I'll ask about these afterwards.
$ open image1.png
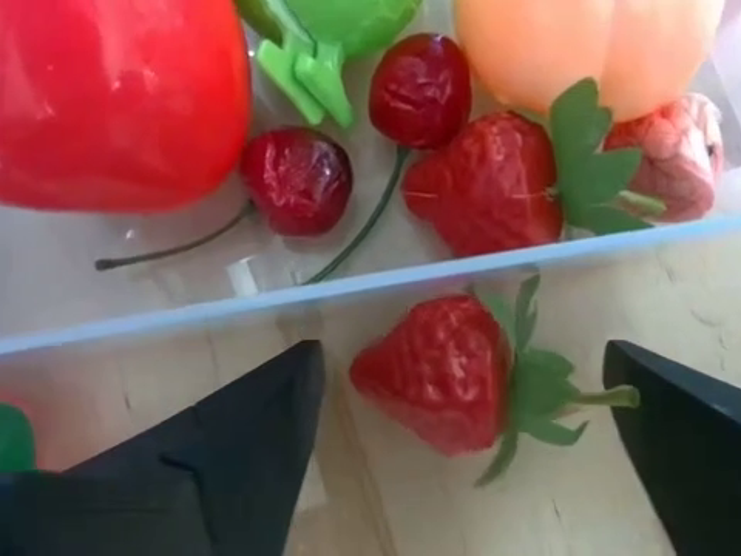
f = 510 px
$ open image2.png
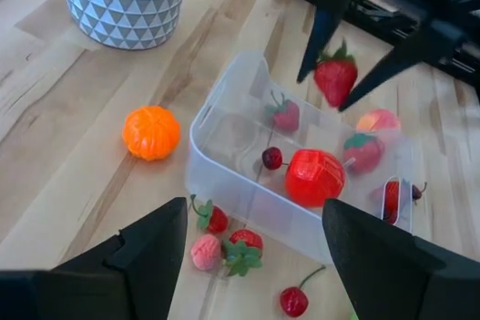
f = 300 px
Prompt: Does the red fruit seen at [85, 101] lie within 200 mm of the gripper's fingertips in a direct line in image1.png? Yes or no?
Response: Yes

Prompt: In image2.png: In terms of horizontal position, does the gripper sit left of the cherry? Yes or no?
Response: Yes

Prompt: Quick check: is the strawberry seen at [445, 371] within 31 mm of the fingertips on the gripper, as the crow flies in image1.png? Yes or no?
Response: Yes

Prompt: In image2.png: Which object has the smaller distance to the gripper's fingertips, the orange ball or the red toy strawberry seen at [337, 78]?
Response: The red toy strawberry

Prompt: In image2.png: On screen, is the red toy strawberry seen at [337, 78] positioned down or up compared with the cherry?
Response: Up

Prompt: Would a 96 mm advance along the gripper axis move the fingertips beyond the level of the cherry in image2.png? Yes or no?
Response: No

